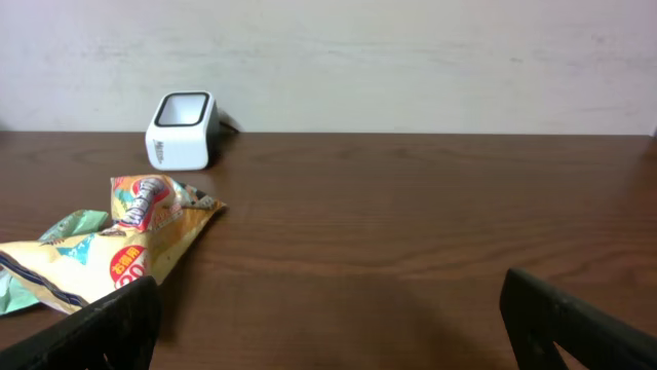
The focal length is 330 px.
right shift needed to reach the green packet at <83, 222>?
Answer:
nope
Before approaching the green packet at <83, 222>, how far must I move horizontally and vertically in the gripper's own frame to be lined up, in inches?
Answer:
10.0 inches left, 4.3 inches down
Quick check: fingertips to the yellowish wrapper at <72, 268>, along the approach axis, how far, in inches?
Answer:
4.3 inches
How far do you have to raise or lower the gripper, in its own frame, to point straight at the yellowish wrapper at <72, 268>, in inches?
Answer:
3.0 inches down
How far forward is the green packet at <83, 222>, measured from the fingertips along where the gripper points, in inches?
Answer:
8.8 inches
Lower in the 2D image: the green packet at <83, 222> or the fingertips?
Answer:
the fingertips
